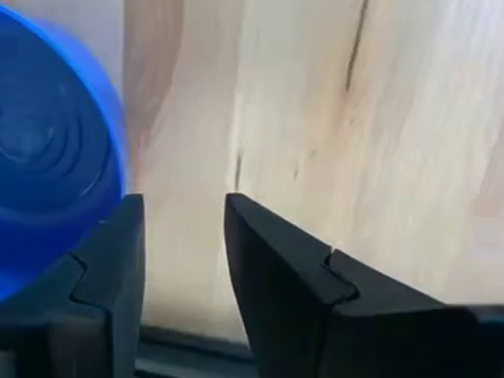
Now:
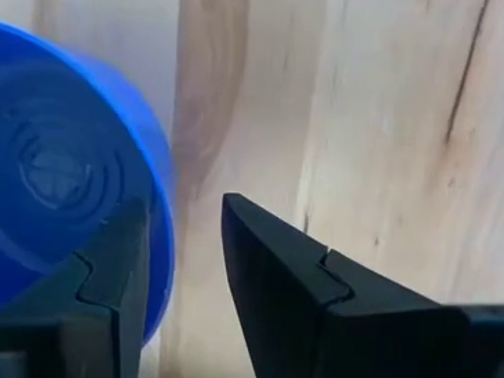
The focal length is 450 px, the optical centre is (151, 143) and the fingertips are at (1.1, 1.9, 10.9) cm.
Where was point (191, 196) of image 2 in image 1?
[140, 145]
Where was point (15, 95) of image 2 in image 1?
out of view
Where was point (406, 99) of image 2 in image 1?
[314, 53]
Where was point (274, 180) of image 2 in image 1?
[210, 126]
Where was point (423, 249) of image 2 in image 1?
[332, 176]
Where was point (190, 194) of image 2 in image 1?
[140, 142]
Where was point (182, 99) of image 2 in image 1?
[129, 60]
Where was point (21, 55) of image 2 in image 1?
out of view
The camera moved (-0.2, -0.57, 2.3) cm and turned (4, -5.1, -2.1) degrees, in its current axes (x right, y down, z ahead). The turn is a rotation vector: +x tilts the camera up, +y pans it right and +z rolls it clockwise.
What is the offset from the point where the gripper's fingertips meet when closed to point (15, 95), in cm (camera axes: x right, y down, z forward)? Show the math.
In image 1: out of view, so can't triangulate
Depth by eye ≈ 16.6 cm
Right of the camera = (x - centre x) · depth / focal length = (15 - 151) · 16.6 / 450 = -5.0 cm
Down from the camera = (y - centre y) · depth / focal length = (95 - 143) · 16.6 / 450 = -1.8 cm
Offset = (right, down, depth) - fingertips = (-5.0, -1.8, 16.6) - (1.1, 1.9, 10.9) = (-6.1, -3.7, 5.7) cm
Would closing now pinch that exact spot? no
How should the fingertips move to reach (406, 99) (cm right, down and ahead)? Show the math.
In image 1: (314, 53)
Lens distortion: small
Without the rotation = (314, 53) rotated by (-4, 5.1, 2.1) degrees = (362, 89)
Parallax in x = 362 - 406 = -44 px
Pixels from centre = 362 - 151 = 211 px
Depth = (focal length · move right - pixels from centre · move ahead) / parallax = (450 · (-0.2) - 211 · 2.3) / (-44) = (-90 - 485.3) / (-44) = -575.3 / (-44) = 13.1 cm
Right of the camera = (x - centre x) · depth / focal length = (406 - 151) · 13.1 / 450 = 7.4 cm
Down from the camera = (y - centre y) · depth / focal length = (99 - 143) · 13.1 / 450 = -1.3 cm
Offset = (right, down, depth) - fingertips = (7.4, -1.3, 13.1) - (1.1, 1.9, 10.9) = (6.3, -3.2, 2.2) cm
Would closing now pinch that exact spot? no
